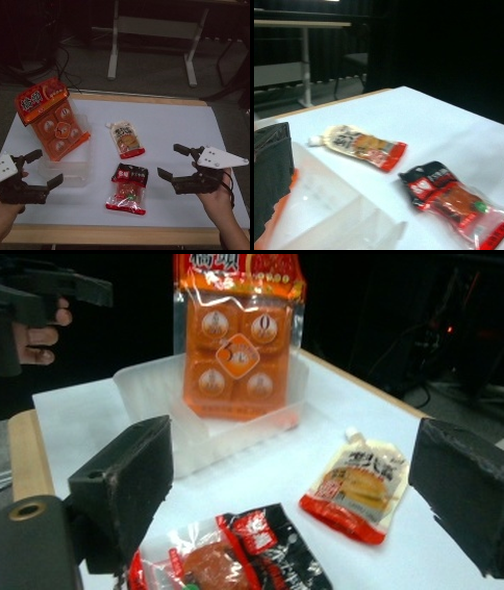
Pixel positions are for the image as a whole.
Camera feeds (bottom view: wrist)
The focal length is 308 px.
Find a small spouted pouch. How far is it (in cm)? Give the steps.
Location: (356, 484)
Endpoints: (326, 468), (397, 505)
Size in pixels = sqrt((397 - 326)^2 + (505 - 468)^2) = 80 px
Real size ≈ 8.9 cm
Depth = focal length * real size / size in pixels = 308 * 8.9 / 80 = 34.3 cm
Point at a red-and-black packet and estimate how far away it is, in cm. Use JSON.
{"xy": [234, 554], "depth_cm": 27.2}
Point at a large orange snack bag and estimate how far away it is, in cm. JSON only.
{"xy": [239, 332], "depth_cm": 42.6}
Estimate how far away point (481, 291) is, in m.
1.698
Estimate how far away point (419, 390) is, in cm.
185.9
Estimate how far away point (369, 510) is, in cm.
32.0
